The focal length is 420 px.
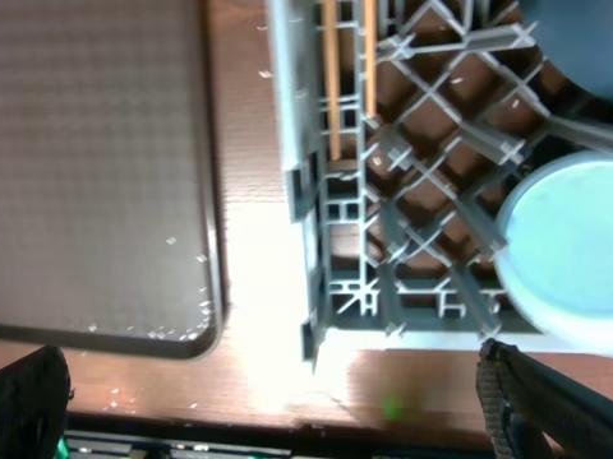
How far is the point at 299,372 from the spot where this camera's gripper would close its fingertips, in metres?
0.32

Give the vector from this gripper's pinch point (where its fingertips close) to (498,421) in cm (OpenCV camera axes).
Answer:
(4.8, 0.4, -0.8)

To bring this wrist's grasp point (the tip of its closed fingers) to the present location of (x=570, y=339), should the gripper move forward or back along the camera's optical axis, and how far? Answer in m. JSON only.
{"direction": "forward", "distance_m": 0.142}

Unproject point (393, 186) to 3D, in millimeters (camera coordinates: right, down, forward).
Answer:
(64, -32, 318)

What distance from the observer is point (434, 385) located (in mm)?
384

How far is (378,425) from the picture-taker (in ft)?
1.34

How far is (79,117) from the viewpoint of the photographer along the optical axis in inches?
12.42

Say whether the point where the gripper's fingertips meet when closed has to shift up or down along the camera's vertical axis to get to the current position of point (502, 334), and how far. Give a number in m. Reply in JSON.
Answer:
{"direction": "down", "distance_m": 0.044}

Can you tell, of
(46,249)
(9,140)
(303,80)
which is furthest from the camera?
(46,249)

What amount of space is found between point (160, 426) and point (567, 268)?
40.9 cm

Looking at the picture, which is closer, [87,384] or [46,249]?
[46,249]

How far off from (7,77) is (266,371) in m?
0.34

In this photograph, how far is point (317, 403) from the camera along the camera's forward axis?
0.41 m

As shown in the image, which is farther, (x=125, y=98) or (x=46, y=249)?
(x=46, y=249)

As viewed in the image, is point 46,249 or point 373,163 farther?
point 46,249

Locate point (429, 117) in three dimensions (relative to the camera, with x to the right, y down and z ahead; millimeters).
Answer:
(85, -78, 297)

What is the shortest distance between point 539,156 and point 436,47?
103 mm

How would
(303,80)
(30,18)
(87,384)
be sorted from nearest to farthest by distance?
1. (303,80)
2. (30,18)
3. (87,384)

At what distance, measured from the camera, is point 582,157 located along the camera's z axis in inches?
9.31

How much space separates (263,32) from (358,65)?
0.07 m

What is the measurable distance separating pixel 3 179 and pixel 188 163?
0.18 meters

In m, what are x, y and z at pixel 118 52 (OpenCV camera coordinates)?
(-0.141, -0.132, 0.295)

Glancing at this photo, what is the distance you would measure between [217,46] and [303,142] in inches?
4.43

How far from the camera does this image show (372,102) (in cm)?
27.8

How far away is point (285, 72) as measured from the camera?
0.20 metres

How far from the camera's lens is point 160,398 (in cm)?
42.3

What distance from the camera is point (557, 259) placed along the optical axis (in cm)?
23.8
